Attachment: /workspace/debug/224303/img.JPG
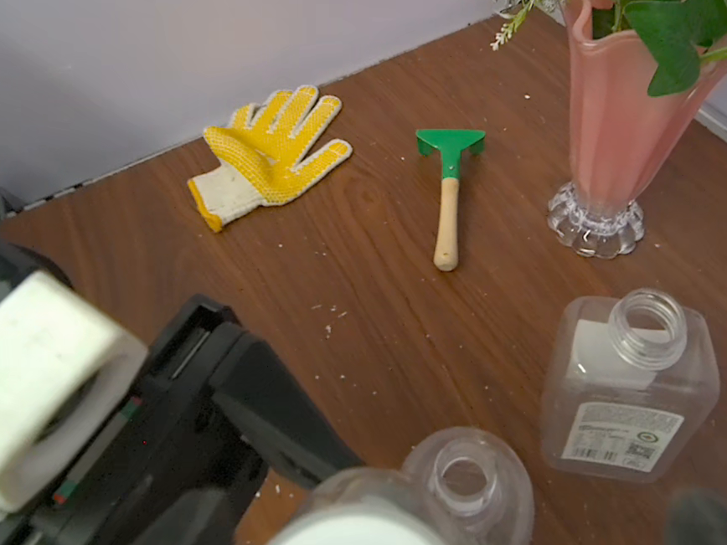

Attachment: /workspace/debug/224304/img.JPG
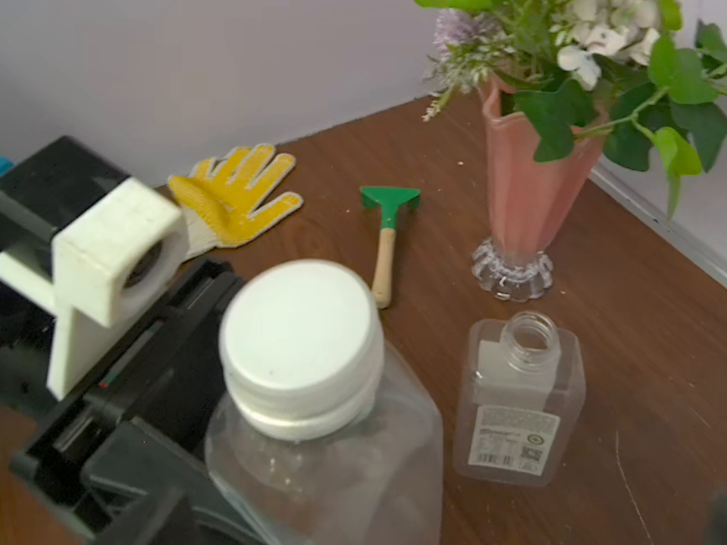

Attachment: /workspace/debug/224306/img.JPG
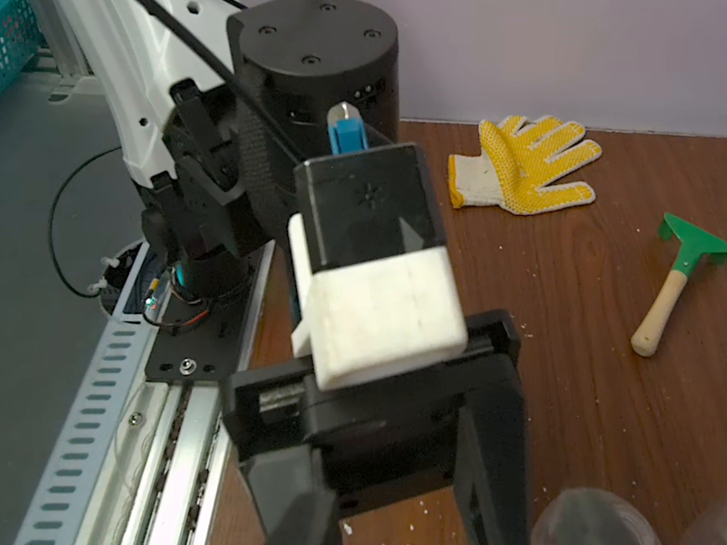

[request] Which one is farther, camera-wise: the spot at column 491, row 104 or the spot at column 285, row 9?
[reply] The spot at column 491, row 104.
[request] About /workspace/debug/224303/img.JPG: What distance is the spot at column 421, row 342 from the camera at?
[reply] 19.2 inches.
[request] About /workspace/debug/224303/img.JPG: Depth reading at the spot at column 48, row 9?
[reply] 21.9 inches.
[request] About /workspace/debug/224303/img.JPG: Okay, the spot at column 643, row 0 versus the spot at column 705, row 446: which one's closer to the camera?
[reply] The spot at column 643, row 0.
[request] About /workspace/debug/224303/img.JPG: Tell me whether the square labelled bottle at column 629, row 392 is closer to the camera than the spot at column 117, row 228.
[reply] Yes.
